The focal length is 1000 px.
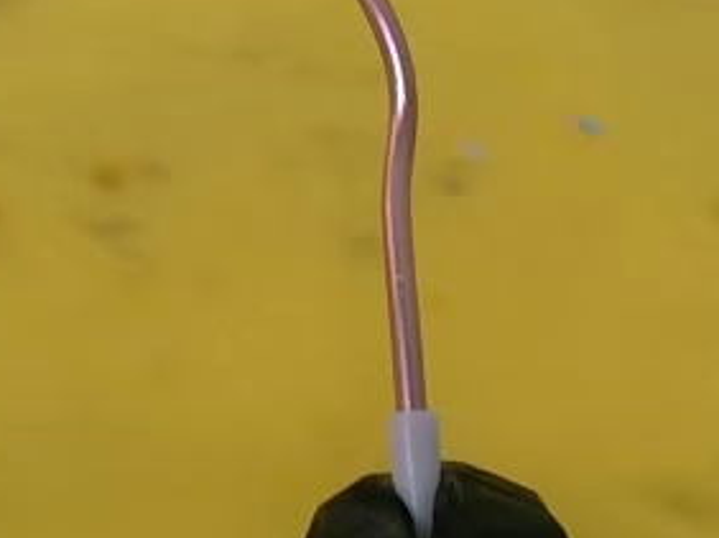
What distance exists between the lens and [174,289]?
16.1 cm

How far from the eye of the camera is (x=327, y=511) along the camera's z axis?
8.4 centimetres

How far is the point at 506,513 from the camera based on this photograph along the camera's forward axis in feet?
0.27

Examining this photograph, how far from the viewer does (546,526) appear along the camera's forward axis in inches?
3.20

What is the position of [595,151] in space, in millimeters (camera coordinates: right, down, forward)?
(42, -20, 184)

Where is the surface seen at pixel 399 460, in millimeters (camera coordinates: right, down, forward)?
(4, 18, 94)

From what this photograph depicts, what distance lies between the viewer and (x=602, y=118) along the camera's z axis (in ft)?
0.61

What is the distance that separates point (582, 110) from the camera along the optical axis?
0.615ft

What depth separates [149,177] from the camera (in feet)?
0.56

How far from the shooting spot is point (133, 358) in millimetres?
155

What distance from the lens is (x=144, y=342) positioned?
0.513ft
